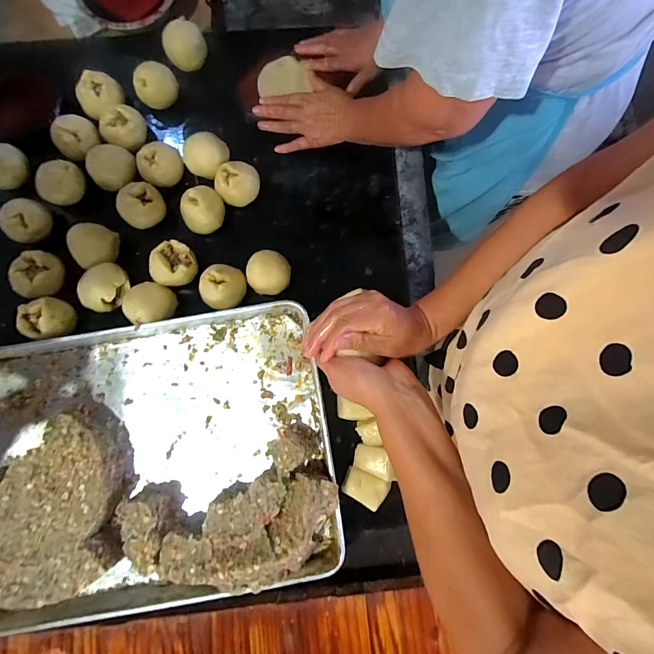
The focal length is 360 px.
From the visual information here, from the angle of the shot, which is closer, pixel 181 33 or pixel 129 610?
pixel 129 610

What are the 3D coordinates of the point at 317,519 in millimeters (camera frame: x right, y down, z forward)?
(-14, 272, 518)

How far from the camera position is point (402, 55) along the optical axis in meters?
0.344

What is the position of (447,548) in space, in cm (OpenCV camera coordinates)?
(9.0, 16.5, 27.4)

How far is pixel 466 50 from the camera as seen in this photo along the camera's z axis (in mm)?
306

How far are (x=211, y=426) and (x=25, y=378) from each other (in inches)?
12.46

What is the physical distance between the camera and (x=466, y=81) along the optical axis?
33.2cm

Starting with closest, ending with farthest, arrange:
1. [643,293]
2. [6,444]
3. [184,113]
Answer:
[643,293] → [6,444] → [184,113]

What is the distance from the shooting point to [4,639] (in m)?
0.543

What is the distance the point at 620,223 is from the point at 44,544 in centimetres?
75.4

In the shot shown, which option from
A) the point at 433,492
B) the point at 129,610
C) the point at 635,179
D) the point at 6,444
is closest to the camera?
the point at 635,179

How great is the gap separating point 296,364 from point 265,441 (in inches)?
5.22

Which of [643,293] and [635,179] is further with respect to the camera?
[635,179]

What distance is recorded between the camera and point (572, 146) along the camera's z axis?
49.2 centimetres

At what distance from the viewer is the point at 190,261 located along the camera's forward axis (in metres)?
0.579

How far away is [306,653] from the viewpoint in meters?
0.531

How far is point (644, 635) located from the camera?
151 millimetres

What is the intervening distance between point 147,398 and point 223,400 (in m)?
0.125

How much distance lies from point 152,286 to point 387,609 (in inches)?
23.77

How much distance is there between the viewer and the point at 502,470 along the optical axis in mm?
244

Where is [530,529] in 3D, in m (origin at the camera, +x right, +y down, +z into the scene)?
(0.121, 0.119, 0.215)

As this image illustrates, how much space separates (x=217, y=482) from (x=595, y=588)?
52.7 centimetres

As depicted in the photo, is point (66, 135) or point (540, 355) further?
point (66, 135)
